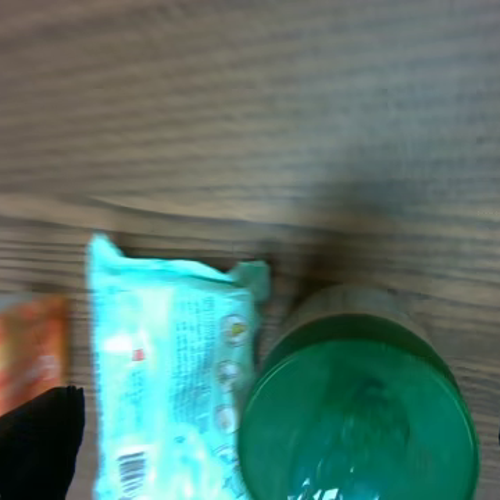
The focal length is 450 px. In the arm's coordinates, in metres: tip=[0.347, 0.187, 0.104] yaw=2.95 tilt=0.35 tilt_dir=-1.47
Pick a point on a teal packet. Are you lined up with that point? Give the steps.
Teal packet: at (177, 318)
Where the gripper would land: (303, 376)
Gap right in the picture ~ -0.057 m
Gap up in the picture ~ -0.002 m
Picture right, in the arm's axes = (cos(yaw), sin(yaw)) = (cos(2.95), sin(2.95)) = (-0.982, 0.190)
Picture up, in the arm's axes = (-sin(yaw), cos(yaw)) = (-0.190, -0.982)
Move = gap right * picture right + gap up * picture up = -0.057 * (-0.982, 0.190) + (-0.002) * (-0.190, -0.982) = (0.056, -0.009) m
New position = tip + move = (0.347, 0.187) + (0.056, -0.009) = (0.403, 0.178) m
Distance to move = sqrt(0.056**2 + (-0.009)**2) = 0.057 m
Lined up (within 0.02 m)? 0.057 >= 0.02, so no
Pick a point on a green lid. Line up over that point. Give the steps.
Green lid: at (359, 431)
Where the gripper would land: (303, 376)
Gap right in the picture ~ 0.014 m
Gap up in the picture ~ -0.011 m
Picture right, in the arm's axes = (cos(yaw), sin(yaw)) = (cos(2.95), sin(2.95)) = (-0.982, 0.190)
Picture up, in the arm's axes = (-sin(yaw), cos(yaw)) = (-0.190, -0.982)
Move = gap right * picture right + gap up * picture up = 0.014 * (-0.982, 0.190) + (-0.011) * (-0.190, -0.982) = (-0.012, 0.013) m
New position = tip + move = (0.347, 0.187) + (-0.012, 0.013) = (0.335, 0.200) m
Distance to move = sqrt((-0.012)**2 + 0.013**2) = 0.018 m
Lined up already (within 0.02 m)? 0.018 < 0.02, so yes
